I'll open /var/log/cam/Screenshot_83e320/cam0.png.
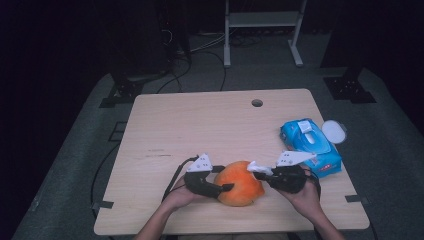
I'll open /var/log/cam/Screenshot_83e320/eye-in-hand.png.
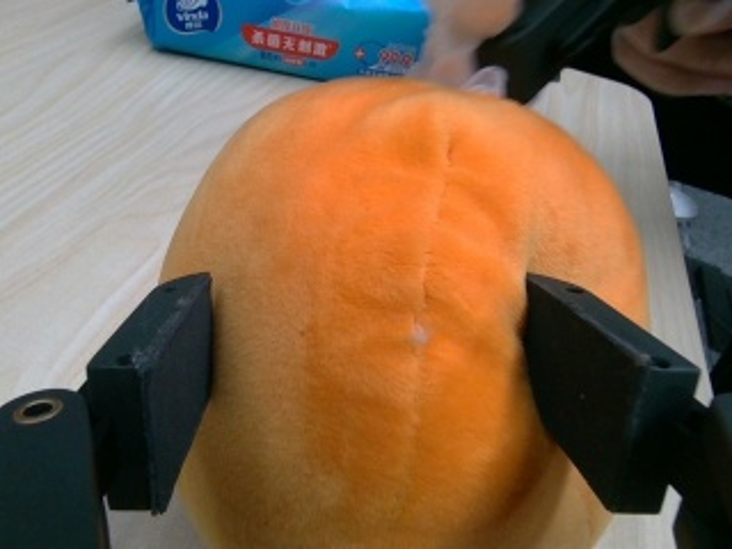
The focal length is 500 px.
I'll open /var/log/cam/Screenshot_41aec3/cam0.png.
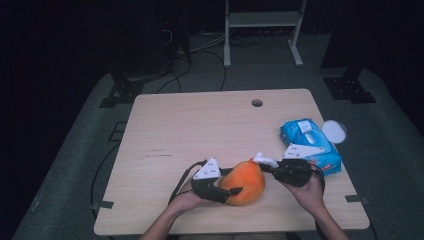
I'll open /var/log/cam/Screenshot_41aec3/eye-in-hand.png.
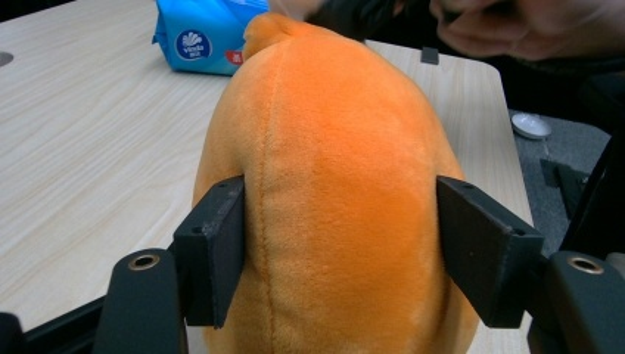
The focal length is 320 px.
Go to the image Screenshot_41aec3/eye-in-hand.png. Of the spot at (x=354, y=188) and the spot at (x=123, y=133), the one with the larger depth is the spot at (x=123, y=133).
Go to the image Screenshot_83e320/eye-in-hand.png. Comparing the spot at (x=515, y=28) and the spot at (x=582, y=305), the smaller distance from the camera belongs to the spot at (x=582, y=305).
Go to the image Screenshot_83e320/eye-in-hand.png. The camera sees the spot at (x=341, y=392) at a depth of 78 mm.
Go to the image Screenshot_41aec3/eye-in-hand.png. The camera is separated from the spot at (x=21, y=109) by 267 mm.
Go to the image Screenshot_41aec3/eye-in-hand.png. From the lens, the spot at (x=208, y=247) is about 62 mm away.
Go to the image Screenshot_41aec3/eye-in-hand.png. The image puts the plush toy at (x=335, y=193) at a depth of 75 mm.
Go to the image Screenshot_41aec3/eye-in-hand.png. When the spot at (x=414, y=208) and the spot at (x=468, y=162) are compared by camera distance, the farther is the spot at (x=468, y=162).
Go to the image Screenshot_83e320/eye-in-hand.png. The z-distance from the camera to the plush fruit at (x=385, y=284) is 81 mm.
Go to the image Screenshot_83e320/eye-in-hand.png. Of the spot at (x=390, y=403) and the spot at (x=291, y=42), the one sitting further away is the spot at (x=291, y=42).
